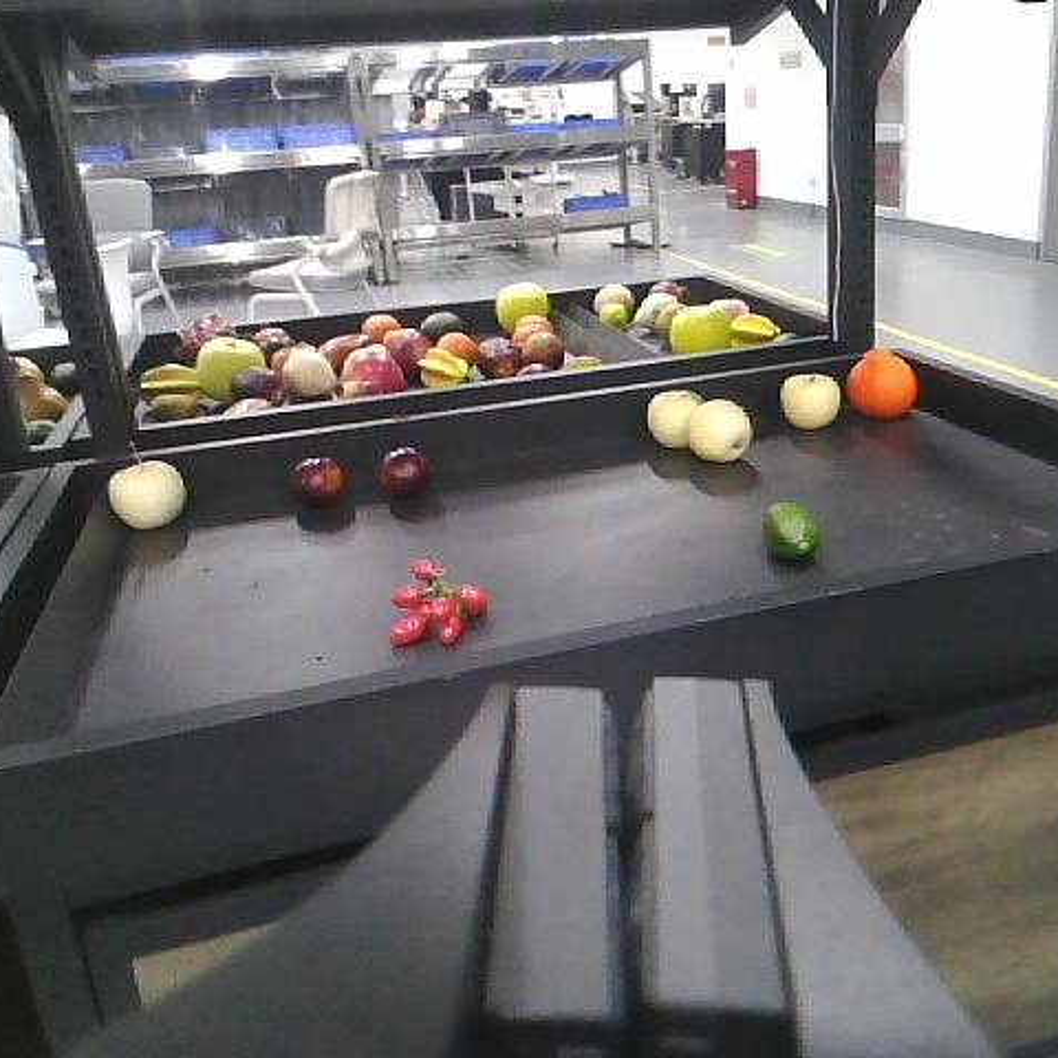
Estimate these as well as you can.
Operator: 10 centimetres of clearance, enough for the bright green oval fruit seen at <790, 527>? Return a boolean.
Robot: True
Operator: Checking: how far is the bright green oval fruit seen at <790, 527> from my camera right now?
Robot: 105.5 centimetres
